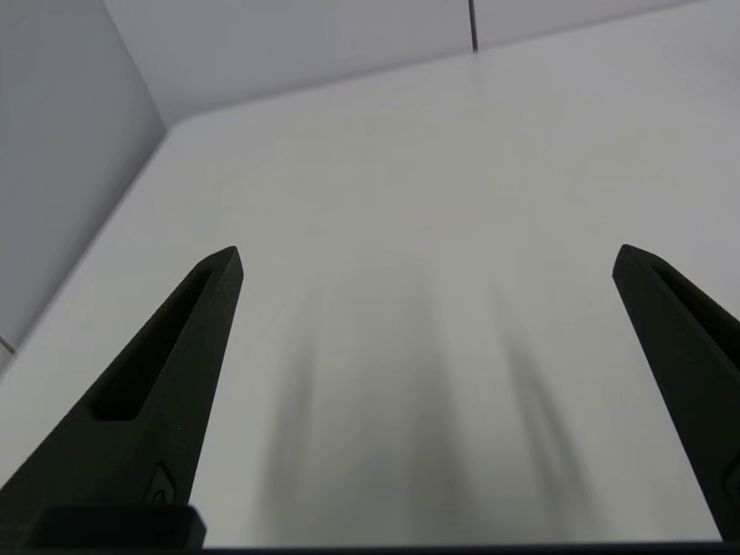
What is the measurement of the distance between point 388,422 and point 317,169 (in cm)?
26.6

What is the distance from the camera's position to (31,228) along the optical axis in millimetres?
370

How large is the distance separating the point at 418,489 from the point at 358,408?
0.050 m

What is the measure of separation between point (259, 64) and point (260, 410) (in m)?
0.475

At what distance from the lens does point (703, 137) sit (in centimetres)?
33.5

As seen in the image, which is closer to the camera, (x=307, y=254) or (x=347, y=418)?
(x=347, y=418)

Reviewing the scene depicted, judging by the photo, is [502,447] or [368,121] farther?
[368,121]

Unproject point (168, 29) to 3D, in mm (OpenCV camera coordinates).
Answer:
(-224, -276, 567)

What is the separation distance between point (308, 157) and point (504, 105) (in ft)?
0.600

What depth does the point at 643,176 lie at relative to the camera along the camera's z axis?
0.316m

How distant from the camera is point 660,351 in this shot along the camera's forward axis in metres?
0.099

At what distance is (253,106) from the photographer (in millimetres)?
594

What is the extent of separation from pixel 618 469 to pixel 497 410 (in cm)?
5.2

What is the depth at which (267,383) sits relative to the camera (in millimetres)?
256

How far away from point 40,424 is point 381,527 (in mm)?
201

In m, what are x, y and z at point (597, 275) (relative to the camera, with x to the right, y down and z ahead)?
(0.122, -0.001, 0.258)

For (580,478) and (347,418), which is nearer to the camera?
(580,478)

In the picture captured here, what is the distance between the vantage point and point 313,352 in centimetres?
26.6

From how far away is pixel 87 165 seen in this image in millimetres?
454

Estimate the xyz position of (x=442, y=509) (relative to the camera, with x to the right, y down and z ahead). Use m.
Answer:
(0.027, 0.088, 0.186)

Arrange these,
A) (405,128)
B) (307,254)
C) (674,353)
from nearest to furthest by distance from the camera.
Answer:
(674,353) → (307,254) → (405,128)

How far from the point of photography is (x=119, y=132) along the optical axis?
518mm

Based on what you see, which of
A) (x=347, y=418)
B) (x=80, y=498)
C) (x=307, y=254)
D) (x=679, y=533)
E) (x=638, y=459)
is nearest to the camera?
(x=80, y=498)
